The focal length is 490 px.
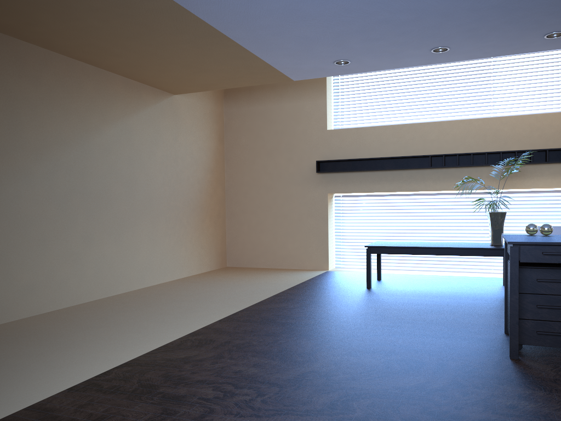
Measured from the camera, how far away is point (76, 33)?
5095 mm

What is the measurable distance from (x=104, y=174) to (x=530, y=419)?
559 cm

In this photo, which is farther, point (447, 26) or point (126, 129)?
point (126, 129)

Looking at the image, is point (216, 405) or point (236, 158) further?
point (236, 158)

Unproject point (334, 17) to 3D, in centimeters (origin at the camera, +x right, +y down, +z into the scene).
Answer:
(53, -202, 477)

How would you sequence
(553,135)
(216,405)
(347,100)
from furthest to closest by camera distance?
(347,100) > (553,135) > (216,405)

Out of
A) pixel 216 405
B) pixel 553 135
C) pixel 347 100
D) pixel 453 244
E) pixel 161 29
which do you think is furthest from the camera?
pixel 347 100

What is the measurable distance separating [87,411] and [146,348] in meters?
1.27

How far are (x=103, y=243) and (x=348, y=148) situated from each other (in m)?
4.45

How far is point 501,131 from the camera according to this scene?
7671 millimetres

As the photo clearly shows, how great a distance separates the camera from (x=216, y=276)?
325 inches

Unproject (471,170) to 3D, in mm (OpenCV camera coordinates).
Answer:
(3088, -850, 7856)

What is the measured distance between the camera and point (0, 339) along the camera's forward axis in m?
4.44

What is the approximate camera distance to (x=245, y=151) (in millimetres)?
9366

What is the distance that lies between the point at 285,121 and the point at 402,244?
341cm

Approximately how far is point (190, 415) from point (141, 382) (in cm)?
69

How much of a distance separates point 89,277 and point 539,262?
16.7 feet

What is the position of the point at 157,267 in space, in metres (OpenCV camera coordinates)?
(-1.91, 0.68, 7.53)

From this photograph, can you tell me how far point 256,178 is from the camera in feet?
30.5

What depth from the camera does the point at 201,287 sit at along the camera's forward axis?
23.5 ft

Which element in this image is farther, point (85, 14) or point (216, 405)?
point (85, 14)

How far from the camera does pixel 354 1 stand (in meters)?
4.42

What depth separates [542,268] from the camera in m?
3.75
